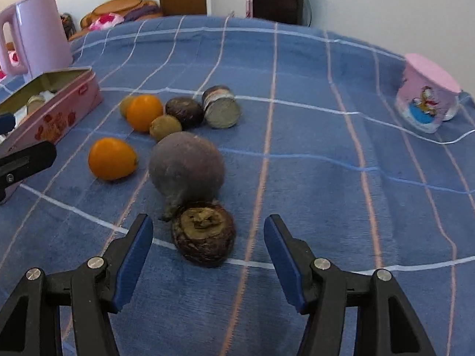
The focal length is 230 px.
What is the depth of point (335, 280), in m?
0.06
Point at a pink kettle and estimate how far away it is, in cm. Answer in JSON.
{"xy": [39, 39], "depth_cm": 33.7}
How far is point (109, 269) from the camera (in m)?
0.07
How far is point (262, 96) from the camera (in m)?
0.26
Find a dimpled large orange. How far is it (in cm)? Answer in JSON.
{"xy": [145, 107], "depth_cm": 20.3}
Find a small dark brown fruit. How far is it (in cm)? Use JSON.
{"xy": [185, 109], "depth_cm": 20.6}
